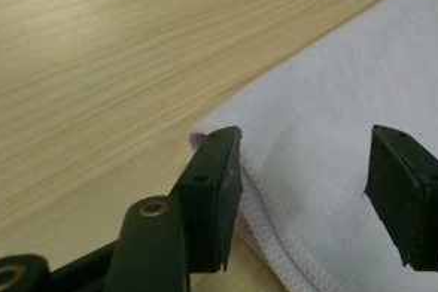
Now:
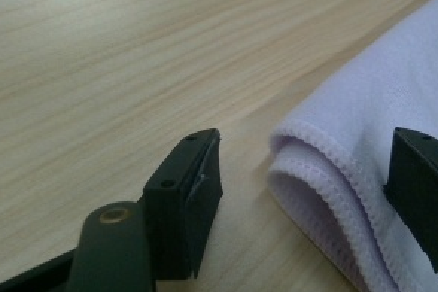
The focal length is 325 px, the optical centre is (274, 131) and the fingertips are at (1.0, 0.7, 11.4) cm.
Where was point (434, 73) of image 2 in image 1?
[344, 81]
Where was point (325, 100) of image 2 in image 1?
[233, 103]
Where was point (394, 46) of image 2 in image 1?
[307, 58]
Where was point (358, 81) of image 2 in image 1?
[267, 86]
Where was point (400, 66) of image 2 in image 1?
[310, 74]
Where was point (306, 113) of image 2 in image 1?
[215, 115]
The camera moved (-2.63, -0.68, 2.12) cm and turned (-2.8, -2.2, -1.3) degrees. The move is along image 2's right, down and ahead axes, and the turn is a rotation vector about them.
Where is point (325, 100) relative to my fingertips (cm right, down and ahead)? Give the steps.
In image 1: (233, 103)
Lens distortion: small
Without the rotation = (233, 103) rotated by (2.8, 2.2, 1.3) degrees = (246, 86)
Shift in x = 246 − 325 = -79 px
Pixels from centre = 246 − 274 = -28 px
Depth = (focal length × move right − pixels from centre × move ahead) ÷ shift = (325 × (-2.63) − (-28) × 2.12) ÷ (-79) = (-854.75 − (-59.36)) ÷ (-79) = -795.39 ÷ (-79) = 10.1 cm
Right of the camera = (x − centre x) × depth ÷ focal length = (325 − 274) × 10.1 ÷ 325 = 1.6 cm
Down from the camera = (y − centre y) × depth ÷ focal length = (100 − 131) × 10.1 ÷ 325 = -1.0 cm
From the fingertips = (right, down, depth) − fingertips = (1.6, -1.0, 10.1) − (1.0, 0.7, 11.4) = (0.6, -1.7, -1.3) cm
Would the fingertips close on that exact spot? no
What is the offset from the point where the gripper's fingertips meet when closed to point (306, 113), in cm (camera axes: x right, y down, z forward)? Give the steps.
In image 1: (215, 115)
Lens distortion: small
Without the rotation = (215, 115) rotated by (2.8, 2.2, 1.3) degrees = (228, 98)
Shift in x = 228 − 306 = -78 px
Pixels from centre = 228 − 274 = -46 px
Depth = (focal length × move right − pixels from centre × move ahead) ÷ shift = (325 × (-2.63) − (-46) × 2.12) ÷ (-78) = (-854.75 − (-97.52)) ÷ (-78) = -757.23 ÷ (-78) = 9.7 cm
Right of the camera = (x − centre x) × depth ÷ focal length = (306 − 274) × 9.7 ÷ 325 = 1.0 cm
Down from the camera = (y − centre y) × depth ÷ focal length = (113 − 131) × 9.7 ÷ 325 = -0.5 cm
From the fingertips = (right, down, depth) − fingertips = (1.0, -0.5, 9.7) − (1.0, 0.7, 11.4) = (0.0, -1.2, -1.7) cm
Would the fingertips close on that exact spot? maybe
